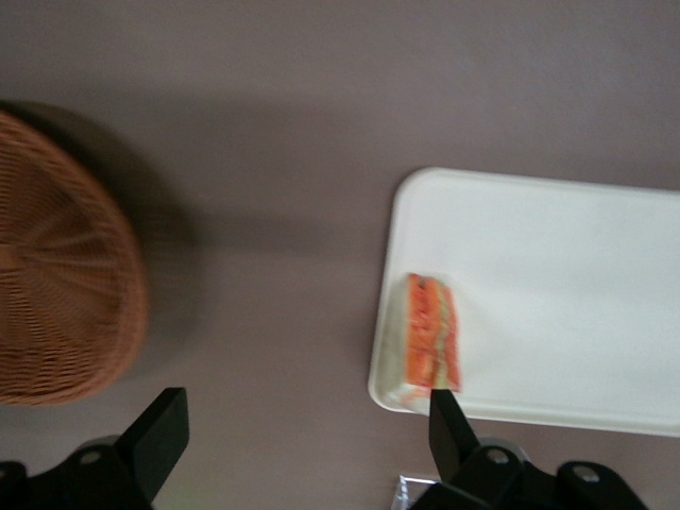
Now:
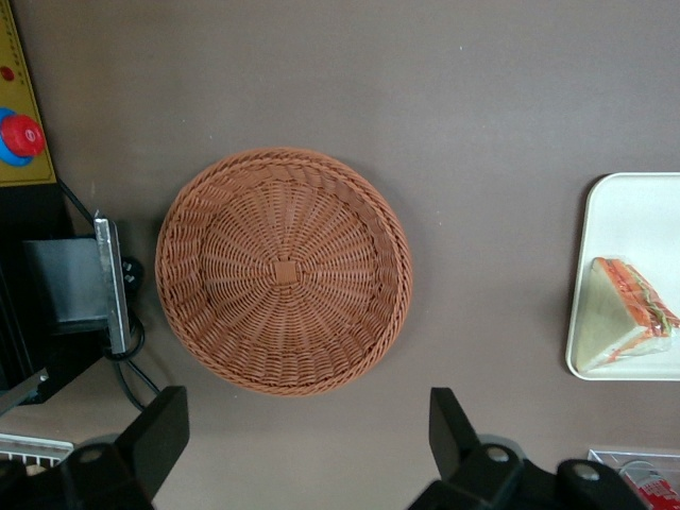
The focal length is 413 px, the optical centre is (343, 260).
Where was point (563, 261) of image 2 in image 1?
[369, 273]
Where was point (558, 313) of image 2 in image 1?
[363, 333]
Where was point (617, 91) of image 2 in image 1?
[444, 50]
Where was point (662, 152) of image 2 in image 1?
[501, 145]
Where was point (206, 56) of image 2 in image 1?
out of view
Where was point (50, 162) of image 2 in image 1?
out of view
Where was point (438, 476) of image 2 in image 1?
[232, 487]
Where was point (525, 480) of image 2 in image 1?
on the gripper
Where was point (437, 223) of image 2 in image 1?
[203, 210]
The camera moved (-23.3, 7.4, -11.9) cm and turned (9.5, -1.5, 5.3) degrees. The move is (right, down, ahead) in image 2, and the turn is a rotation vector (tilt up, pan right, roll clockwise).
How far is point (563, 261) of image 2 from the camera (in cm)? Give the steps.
In image 1: (369, 273)
Lens distortion: small
With the camera's turn undone = (369, 273) rotated by (-9.5, 1.5, -5.3) degrees = (385, 340)
Parallax in x = 385 - 563 = -178 px
Pixels from centre = 385 - 343 = 42 px
Depth = (focal length · move right - pixels from centre · move ahead) / parallax = (413 · (-23.3) - 42 · (-11.9)) / (-178) = (-9622.9 - (-499.8)) / (-178) = -9123.1 / (-178) = 51.3 cm
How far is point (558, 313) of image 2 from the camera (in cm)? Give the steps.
In image 1: (363, 333)
Lens distortion: small
With the camera's turn undone = (363, 333) rotated by (-9.5, 1.5, -5.3) degrees = (385, 404)
Parallax in x = 385 - 558 = -173 px
Pixels from centre = 385 - 343 = 42 px
Depth = (focal length · move right - pixels from centre · move ahead) / parallax = (413 · (-23.3) - 42 · (-11.9)) / (-173) = (-9622.9 - (-499.8)) / (-173) = -9123.1 / (-173) = 52.7 cm
